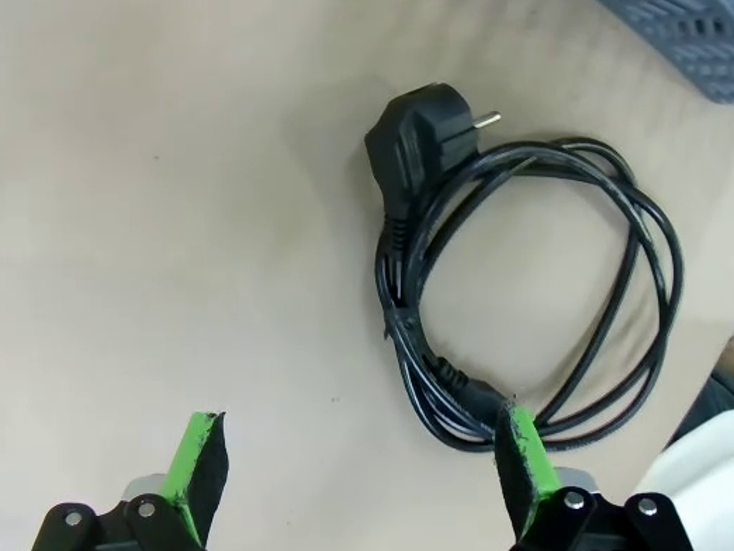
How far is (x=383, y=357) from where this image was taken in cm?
23.8

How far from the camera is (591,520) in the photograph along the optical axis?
3.47 inches

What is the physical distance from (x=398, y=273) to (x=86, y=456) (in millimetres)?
188

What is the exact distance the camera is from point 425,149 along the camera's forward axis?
18.3 cm

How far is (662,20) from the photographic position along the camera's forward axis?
0.619 feet

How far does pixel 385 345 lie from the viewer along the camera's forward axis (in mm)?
237

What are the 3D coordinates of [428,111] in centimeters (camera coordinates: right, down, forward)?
(2.2, -6.0, 17.8)

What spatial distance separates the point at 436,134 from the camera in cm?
17.9

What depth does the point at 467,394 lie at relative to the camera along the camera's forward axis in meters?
0.232

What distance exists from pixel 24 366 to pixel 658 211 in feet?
1.074

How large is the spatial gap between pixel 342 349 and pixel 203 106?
0.409ft

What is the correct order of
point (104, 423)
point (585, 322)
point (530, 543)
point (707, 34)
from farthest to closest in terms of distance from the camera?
point (585, 322) → point (104, 423) → point (707, 34) → point (530, 543)

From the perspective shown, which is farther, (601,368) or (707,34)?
(601,368)

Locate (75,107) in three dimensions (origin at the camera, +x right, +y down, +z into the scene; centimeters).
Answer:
(-12.6, -7.3, 18.6)

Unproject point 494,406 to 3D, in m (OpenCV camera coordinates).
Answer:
(0.061, 0.063, 0.235)

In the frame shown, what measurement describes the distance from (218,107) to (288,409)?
143 millimetres

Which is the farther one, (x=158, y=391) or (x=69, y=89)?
(x=158, y=391)

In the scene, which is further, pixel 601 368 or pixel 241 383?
pixel 601 368

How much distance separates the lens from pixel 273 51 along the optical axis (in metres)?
0.195

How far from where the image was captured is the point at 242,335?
0.225 m

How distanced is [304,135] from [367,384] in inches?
4.69

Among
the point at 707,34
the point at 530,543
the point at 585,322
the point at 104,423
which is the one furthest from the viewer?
the point at 585,322

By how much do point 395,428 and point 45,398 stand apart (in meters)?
0.181
